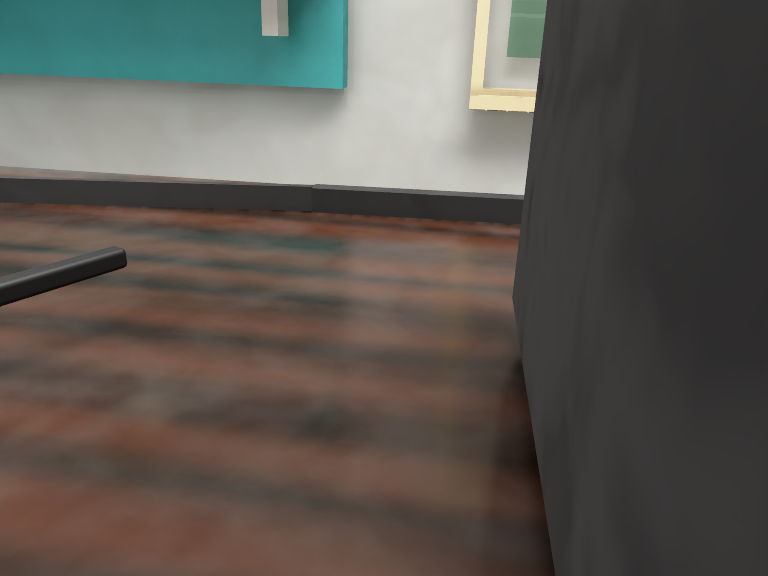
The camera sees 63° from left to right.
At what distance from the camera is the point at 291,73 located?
214.0cm

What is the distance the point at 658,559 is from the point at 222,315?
0.222 meters

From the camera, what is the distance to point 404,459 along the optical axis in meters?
0.178

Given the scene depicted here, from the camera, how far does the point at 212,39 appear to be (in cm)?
213.3

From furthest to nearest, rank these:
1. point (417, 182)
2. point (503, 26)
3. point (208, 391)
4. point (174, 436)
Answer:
point (417, 182) → point (503, 26) → point (208, 391) → point (174, 436)

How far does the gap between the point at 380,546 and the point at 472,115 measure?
7.276 feet

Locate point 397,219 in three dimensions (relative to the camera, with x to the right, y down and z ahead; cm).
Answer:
(0.9, -4.5, 41.0)

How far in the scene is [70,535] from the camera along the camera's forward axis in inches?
5.79

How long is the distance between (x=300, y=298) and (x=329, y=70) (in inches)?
78.13

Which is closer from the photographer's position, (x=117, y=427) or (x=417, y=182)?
(x=117, y=427)

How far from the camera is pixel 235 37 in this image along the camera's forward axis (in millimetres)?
2121

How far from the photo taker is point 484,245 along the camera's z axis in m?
0.365

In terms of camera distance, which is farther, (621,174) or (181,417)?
(181,417)

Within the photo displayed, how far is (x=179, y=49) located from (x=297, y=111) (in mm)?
446

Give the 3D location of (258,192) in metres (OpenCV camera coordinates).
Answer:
(-0.083, -0.063, 0.415)

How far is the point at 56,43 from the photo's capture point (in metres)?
2.208

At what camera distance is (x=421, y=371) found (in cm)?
22.5

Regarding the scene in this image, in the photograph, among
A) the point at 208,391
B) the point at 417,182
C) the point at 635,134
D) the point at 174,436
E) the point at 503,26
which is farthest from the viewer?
the point at 417,182

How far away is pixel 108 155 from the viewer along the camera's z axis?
97.35 inches

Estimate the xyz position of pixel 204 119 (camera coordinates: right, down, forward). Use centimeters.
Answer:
(-67.5, -63.3, 237.0)

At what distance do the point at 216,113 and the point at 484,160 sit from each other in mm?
1011

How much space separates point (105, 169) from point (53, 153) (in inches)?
8.58

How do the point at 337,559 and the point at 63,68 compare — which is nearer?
the point at 337,559
